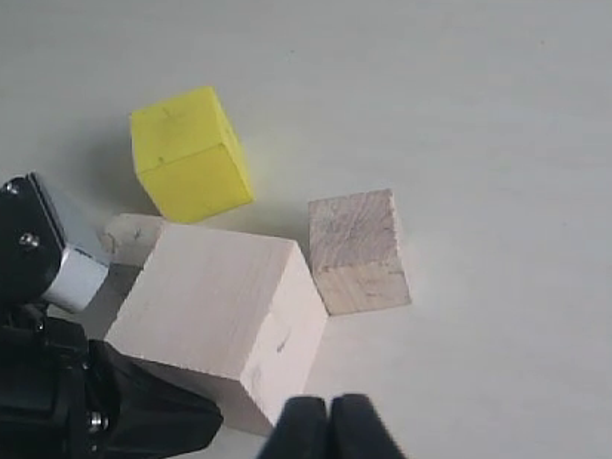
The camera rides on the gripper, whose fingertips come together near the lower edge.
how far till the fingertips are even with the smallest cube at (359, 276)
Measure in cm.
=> 27.4 cm
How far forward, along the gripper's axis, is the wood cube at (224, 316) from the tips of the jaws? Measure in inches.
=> 8.8 in
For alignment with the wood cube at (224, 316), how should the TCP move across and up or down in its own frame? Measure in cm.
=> 4.5 cm to the left, then 8.5 cm down
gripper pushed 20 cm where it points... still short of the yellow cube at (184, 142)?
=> yes
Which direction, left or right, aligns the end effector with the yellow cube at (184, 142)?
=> left
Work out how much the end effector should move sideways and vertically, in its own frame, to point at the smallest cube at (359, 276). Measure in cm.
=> 2.4 cm to the right, then 8.4 cm down
